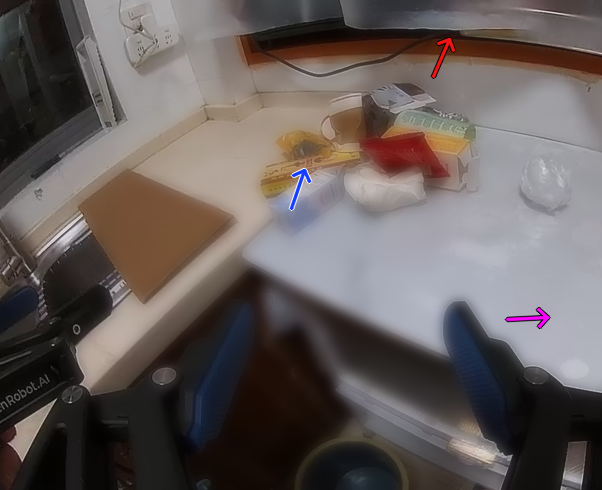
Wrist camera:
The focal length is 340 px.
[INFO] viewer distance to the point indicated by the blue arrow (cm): 45.3
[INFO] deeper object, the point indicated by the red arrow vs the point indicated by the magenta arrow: point indicated by the red arrow
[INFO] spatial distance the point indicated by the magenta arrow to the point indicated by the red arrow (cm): 42.3
